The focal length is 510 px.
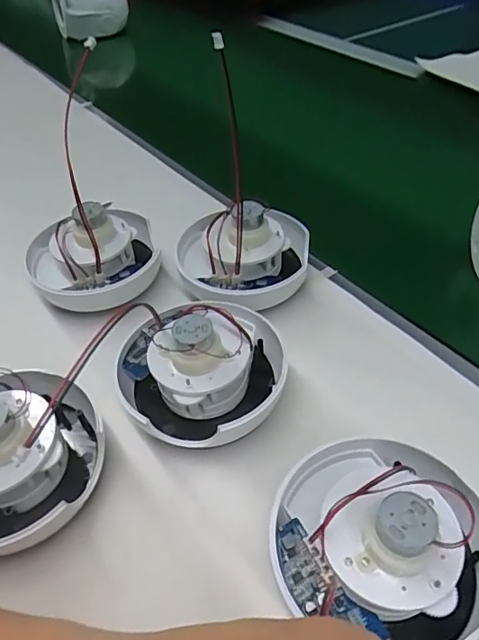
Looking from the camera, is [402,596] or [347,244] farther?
[347,244]

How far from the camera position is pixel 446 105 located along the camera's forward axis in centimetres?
76.2

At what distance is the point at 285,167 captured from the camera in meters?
1.027

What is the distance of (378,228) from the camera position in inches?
40.76

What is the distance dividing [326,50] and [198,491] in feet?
2.376

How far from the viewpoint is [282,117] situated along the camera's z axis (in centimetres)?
90.6

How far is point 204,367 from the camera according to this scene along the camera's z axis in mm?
299

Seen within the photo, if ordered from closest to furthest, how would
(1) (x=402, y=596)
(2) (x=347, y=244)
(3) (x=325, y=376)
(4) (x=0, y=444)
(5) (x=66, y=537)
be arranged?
(1) (x=402, y=596)
(4) (x=0, y=444)
(5) (x=66, y=537)
(3) (x=325, y=376)
(2) (x=347, y=244)

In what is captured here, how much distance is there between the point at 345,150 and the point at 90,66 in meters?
0.497

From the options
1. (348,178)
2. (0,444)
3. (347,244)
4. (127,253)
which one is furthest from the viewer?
(347,244)

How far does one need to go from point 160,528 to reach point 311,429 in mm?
112

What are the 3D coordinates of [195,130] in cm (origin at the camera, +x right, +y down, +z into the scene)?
(-10.7, -46.6, 124.1)

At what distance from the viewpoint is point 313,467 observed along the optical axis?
10.96 inches

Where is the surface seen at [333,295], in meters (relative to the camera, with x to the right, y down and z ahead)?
(0.076, -0.020, 0.408)

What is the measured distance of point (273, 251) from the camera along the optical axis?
1.256 feet

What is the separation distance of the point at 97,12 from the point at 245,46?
0.282 metres

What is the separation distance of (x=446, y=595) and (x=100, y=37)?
1.028 m

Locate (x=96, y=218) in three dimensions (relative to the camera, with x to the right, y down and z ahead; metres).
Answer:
(-0.111, -0.079, 0.393)

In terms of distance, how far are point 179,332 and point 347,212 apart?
81.5 cm

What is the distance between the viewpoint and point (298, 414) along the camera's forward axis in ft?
1.089

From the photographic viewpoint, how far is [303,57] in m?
0.789

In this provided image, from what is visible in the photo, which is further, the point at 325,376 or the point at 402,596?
the point at 325,376

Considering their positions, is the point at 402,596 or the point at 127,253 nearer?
the point at 402,596
